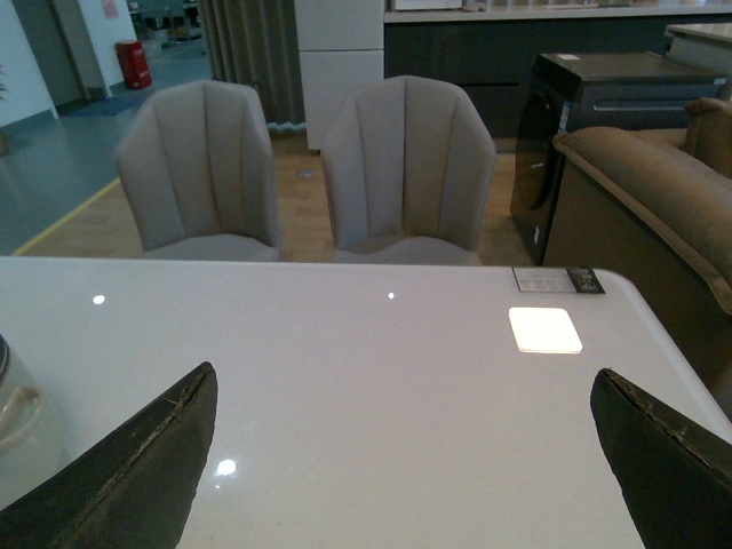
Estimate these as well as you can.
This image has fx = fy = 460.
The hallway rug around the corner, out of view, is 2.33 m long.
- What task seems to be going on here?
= None clear; the gripper is open and empty over a table.
- 80 centimeters — is the spot at (591, 334) closer than that to the camera? Return a boolean.
= true
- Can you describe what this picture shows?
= A glossy white table seen between two dark gripper fingers, with padded chairs behind it and home furnishings and appliances in the background.
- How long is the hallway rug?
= 2.33 m
- Give me the depth of the spot at (498, 432). Report lengths in centimetres. A rough figure will do. Digits only.
= 52
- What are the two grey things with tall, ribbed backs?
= They are upholstered chairs.
- What distance separates the point at (17, 413) from the camera? Report lengths in centimetres. A rough figure will do. Digits only.
= 39
- How far from the camera would you say the spot at (468, 498) is? Report lengths in centimetres. A rough figure will do. Digits only.
= 45
